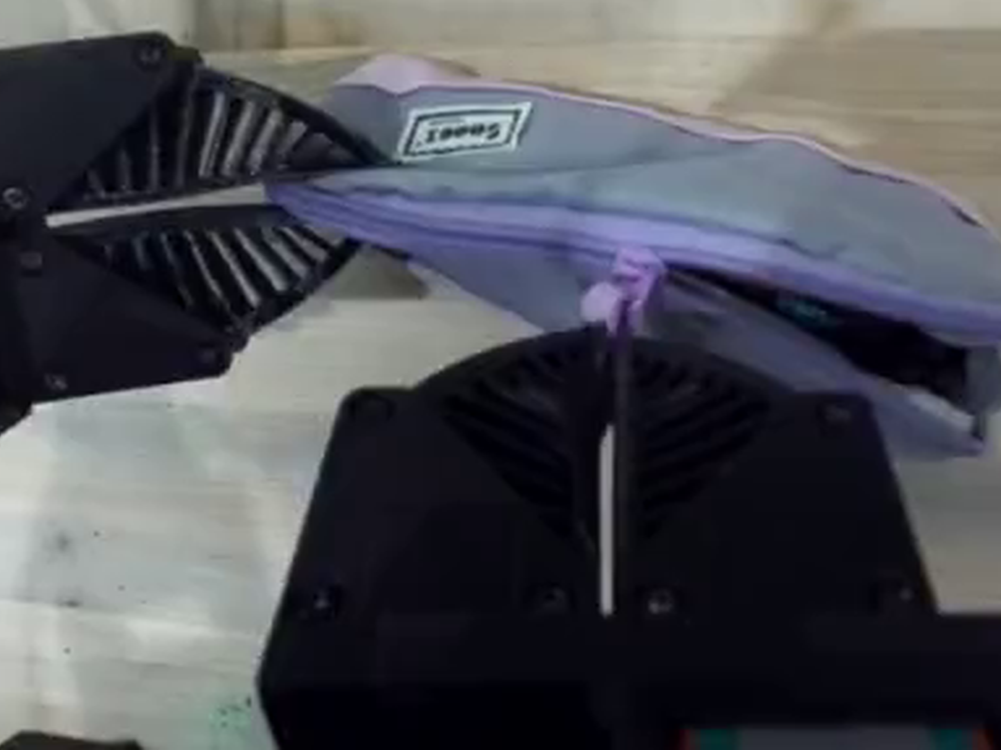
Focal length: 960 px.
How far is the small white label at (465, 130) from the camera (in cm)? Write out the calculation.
Physical size ≈ 3.6 cm
Opposite edges: (404, 135), (524, 126)
Apparent size = sqrt((524 - 404)^2 + (135 - 126)^2) = 120 px
Depth = focal length * physical size / apparent size = 960 * 3.6 / 120 = 28.8 cm
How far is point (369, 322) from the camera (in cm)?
35.5
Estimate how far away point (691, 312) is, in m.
0.225
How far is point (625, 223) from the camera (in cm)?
22.4
